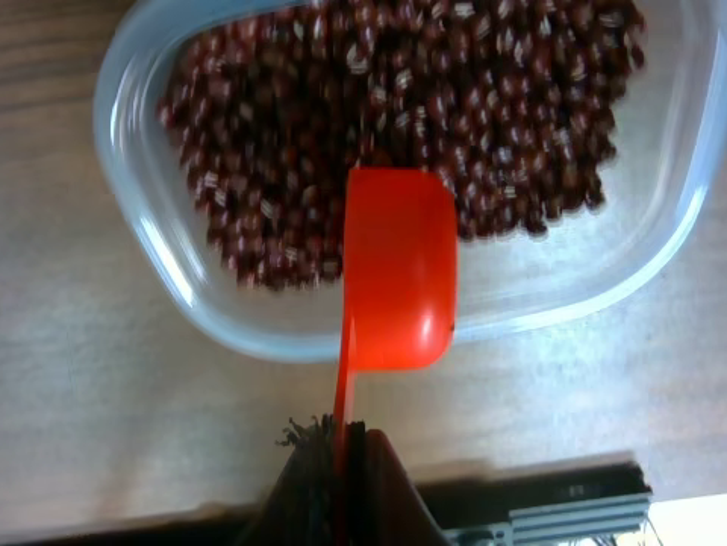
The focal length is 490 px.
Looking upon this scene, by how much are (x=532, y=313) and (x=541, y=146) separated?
0.438ft

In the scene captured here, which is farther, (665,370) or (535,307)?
(665,370)

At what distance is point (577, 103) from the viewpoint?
0.478 feet

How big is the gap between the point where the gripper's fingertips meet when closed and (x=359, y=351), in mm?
32

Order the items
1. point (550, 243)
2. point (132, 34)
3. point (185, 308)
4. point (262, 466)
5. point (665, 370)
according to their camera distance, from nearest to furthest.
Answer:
point (132, 34) < point (185, 308) < point (550, 243) < point (665, 370) < point (262, 466)

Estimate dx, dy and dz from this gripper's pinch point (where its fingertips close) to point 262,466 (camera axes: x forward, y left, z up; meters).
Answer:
(0.247, 0.068, -0.100)

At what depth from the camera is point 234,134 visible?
0.14 m

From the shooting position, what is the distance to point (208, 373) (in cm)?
28.2

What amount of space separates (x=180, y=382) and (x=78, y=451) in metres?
0.11

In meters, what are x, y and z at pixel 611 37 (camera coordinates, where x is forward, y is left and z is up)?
(0.136, -0.068, 0.065)

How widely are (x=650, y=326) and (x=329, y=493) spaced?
26.4cm

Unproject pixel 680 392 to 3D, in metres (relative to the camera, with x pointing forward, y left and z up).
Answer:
(0.312, -0.200, -0.075)

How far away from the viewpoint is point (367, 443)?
84 mm

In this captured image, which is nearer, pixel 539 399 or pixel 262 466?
pixel 539 399

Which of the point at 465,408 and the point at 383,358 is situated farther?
the point at 465,408

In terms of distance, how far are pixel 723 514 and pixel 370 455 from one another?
47.9cm

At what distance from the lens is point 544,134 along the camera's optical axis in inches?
5.90

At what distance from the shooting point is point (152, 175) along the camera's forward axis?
0.442ft

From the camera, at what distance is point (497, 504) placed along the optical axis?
361mm

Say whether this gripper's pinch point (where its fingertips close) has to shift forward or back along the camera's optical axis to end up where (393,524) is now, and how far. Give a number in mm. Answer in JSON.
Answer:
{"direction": "back", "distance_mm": 35}

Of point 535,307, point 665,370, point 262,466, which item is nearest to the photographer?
point 535,307

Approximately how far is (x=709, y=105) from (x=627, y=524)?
0.35 meters

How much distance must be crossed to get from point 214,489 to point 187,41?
327 mm

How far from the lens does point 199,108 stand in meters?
0.14

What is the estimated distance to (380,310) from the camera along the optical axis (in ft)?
0.40

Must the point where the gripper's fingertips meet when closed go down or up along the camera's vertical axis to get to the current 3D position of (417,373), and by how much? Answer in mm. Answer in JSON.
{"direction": "down", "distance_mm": 25}

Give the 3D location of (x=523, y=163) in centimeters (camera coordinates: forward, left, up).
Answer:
(15.4, -5.0, 3.4)
